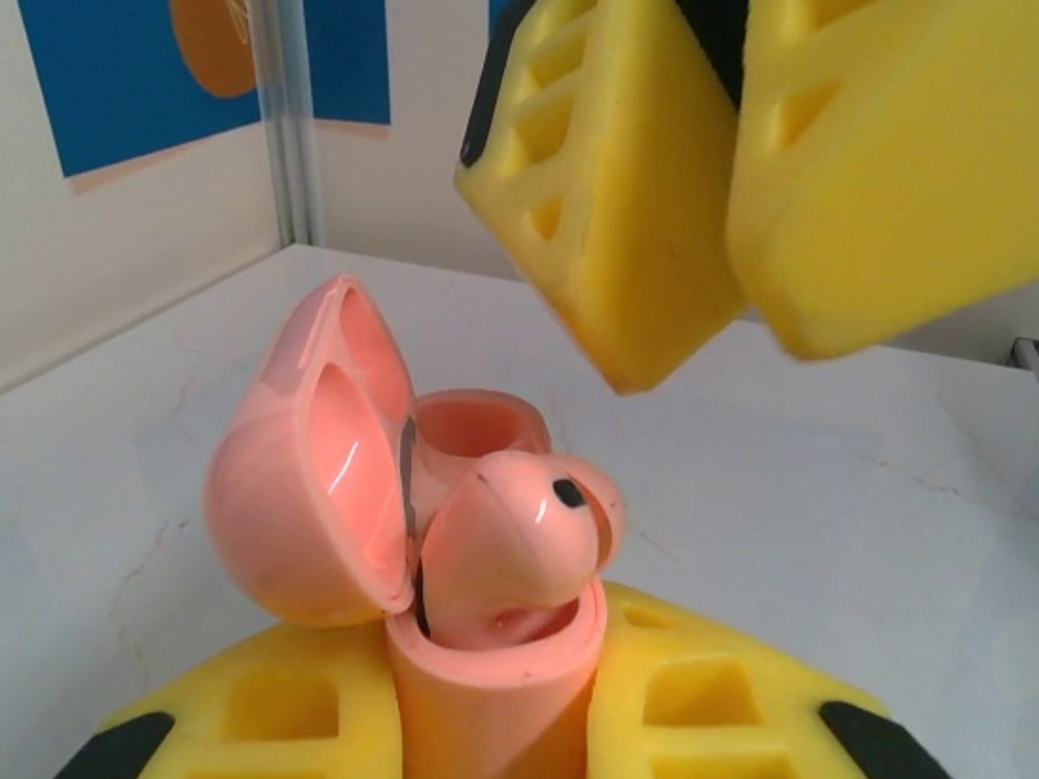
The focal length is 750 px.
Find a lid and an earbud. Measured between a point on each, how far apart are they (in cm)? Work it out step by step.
Lid: at (308, 486), depth ≈ 6.8 cm
Earbud: at (528, 524), depth ≈ 7.0 cm
Offset across the image ≈ 2.1 cm
Depth offset = 7.0 - 6.8 = 0.2 cm
Distance = √(offset across the image² + depth offset²) = √(2.1² + 0.2²) = 2.1 cm
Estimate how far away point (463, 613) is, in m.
0.075
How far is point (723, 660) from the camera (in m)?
0.076
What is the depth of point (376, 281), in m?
0.740
